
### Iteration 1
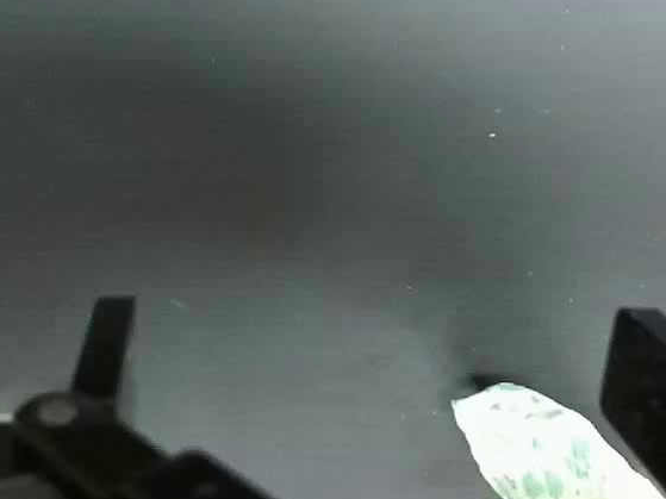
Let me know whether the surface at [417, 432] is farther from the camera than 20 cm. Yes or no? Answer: yes
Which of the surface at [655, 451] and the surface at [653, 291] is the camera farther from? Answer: the surface at [653, 291]
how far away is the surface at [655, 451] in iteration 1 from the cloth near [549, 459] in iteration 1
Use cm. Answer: 32.8 cm
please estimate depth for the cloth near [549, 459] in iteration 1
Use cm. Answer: 46.8 cm

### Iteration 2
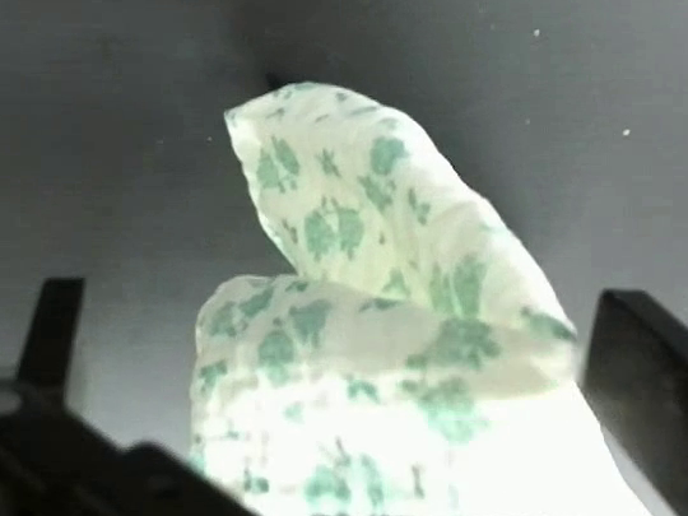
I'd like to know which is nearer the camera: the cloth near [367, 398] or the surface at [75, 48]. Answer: the cloth near [367, 398]
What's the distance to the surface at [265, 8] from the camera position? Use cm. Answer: 32.4 cm
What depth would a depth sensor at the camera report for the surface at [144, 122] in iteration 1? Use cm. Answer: 44.9 cm
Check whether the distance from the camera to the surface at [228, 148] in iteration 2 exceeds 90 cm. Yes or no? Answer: no
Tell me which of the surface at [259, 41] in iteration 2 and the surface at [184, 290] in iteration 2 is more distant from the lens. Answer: the surface at [184, 290] in iteration 2
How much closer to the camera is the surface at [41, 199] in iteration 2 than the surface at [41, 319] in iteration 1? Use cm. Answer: 13.5 cm
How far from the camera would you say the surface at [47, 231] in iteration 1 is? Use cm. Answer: 47.4 cm
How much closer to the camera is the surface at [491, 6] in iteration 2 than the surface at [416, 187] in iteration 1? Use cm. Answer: 14.3 cm
